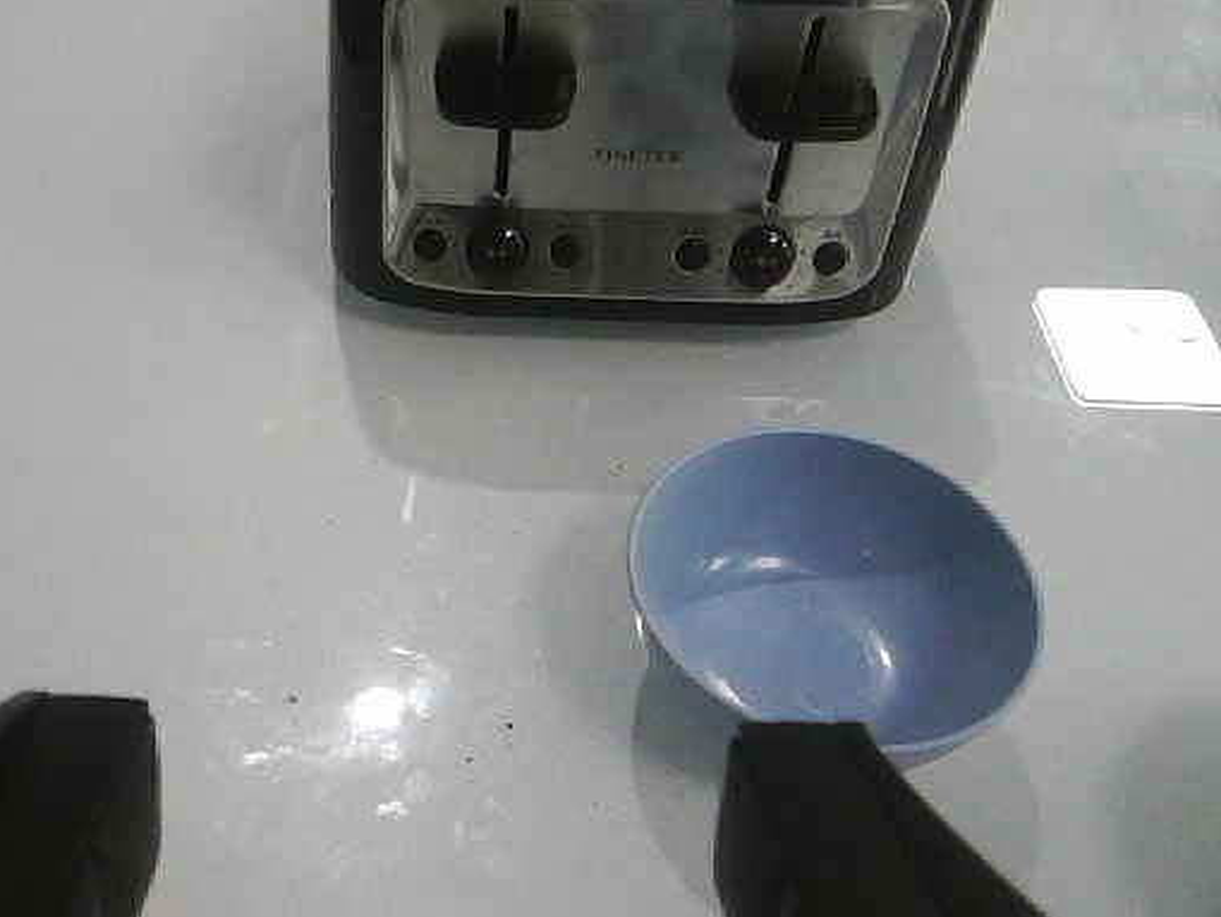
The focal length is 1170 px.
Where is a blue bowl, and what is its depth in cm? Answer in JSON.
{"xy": [836, 590], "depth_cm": 44.3}
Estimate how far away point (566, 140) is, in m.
0.478
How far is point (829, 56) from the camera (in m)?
0.445
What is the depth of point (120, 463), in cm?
49.1
